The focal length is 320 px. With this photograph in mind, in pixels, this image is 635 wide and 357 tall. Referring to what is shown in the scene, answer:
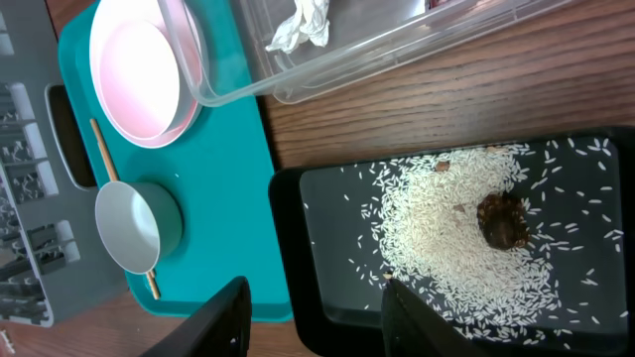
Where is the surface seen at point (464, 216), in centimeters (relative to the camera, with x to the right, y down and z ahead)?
(12.2, 3.2, 26.0)

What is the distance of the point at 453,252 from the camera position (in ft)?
0.885

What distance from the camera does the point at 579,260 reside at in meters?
0.232

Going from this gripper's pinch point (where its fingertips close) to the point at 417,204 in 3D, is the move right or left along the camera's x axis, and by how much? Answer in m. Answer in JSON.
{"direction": "right", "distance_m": 0.088}

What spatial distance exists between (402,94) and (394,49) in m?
0.037

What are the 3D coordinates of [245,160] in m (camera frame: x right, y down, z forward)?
(-0.075, -0.018, 0.350)

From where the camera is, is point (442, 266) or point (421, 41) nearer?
point (421, 41)

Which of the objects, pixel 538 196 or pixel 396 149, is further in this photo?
pixel 396 149

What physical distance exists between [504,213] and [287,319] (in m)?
0.245

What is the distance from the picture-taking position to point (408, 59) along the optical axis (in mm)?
254

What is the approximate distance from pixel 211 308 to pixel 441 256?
245 mm

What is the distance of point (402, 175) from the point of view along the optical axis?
277 mm

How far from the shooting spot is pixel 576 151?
221mm

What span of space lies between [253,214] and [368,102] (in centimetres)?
17.6

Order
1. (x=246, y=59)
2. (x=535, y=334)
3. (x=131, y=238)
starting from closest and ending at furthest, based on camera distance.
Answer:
(x=535, y=334) < (x=246, y=59) < (x=131, y=238)

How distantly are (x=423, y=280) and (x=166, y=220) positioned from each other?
0.297m

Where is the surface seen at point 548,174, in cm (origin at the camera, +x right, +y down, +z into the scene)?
(16.8, -0.2, 23.0)

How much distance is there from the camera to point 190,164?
388 mm

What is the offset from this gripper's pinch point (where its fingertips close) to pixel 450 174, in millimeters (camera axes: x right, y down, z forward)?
(110, -37, 164)

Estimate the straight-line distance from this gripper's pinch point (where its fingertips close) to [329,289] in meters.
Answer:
0.253

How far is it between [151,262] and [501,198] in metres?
0.394

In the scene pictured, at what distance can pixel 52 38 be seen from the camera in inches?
17.86

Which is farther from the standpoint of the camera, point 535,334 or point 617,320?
point 535,334

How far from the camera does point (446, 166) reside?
0.849 feet

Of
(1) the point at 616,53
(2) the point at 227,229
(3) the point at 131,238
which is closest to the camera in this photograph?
(1) the point at 616,53

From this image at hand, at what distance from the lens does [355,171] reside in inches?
11.62

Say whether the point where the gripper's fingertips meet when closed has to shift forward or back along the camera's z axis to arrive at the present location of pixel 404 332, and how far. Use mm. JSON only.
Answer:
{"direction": "back", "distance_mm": 22}
